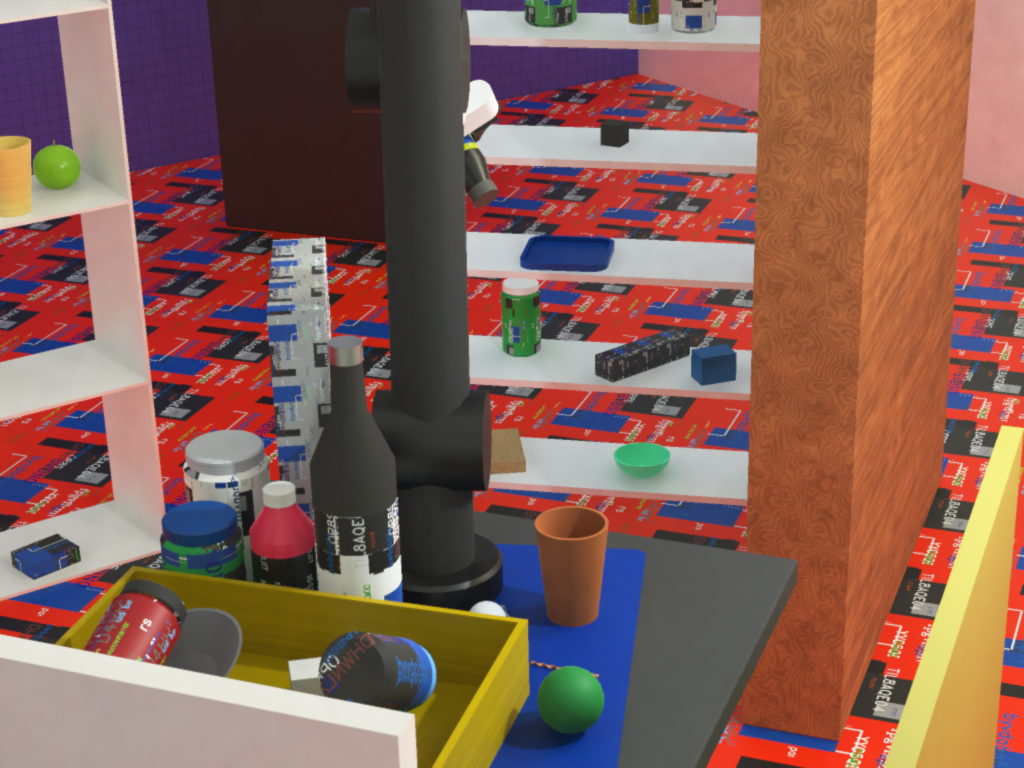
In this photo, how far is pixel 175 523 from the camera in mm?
1772

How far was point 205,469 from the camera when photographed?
6.026ft

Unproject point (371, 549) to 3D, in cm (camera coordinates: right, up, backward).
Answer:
(-12.4, -14.7, -171.0)

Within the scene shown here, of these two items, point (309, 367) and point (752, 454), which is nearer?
point (309, 367)

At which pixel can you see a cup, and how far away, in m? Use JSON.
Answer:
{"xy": [572, 562], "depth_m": 1.770}

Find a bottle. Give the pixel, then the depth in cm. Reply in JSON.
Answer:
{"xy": [354, 489], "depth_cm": 168.3}

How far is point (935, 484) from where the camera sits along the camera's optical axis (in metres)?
3.379

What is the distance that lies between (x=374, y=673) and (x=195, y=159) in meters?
4.043

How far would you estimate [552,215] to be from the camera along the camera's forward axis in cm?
488.3

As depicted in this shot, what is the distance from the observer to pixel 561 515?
1819 millimetres

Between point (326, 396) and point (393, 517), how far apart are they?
14.9 centimetres

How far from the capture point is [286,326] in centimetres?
176.8

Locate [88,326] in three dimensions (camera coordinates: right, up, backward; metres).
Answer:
(-0.932, 0.127, -4.248)

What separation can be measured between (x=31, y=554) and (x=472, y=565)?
1555mm

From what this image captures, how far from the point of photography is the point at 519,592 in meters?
1.868

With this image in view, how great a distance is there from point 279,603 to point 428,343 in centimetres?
27.0

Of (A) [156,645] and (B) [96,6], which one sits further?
(B) [96,6]

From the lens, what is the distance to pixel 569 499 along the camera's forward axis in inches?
134.57

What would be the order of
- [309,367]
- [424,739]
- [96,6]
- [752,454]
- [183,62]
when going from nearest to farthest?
[424,739], [309,367], [752,454], [96,6], [183,62]
